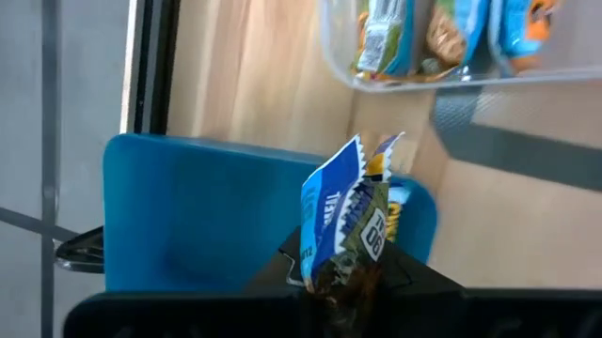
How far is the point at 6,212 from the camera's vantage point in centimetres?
139.0

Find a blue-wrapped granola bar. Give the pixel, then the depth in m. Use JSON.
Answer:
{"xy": [342, 221], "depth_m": 0.064}

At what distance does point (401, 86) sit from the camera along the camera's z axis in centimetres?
16.5

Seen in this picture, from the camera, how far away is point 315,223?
66 millimetres

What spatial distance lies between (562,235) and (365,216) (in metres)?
0.20

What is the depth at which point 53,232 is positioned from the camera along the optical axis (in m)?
1.35

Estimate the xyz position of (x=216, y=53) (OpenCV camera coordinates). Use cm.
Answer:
(-6.2, -8.4, 21.7)

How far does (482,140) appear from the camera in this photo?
0.19 metres

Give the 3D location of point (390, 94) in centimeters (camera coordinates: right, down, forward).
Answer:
(5.7, -5.1, 19.8)

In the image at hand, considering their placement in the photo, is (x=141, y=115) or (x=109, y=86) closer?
(x=141, y=115)

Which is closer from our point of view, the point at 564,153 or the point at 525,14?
the point at 525,14

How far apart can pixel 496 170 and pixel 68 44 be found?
148.4 centimetres

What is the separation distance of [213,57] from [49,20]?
1.39m

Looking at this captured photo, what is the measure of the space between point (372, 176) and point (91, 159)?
4.765 feet

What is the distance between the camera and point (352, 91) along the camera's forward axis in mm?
203

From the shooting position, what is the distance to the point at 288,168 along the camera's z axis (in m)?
0.22

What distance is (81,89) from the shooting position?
117.5cm

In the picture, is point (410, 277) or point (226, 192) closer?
point (410, 277)
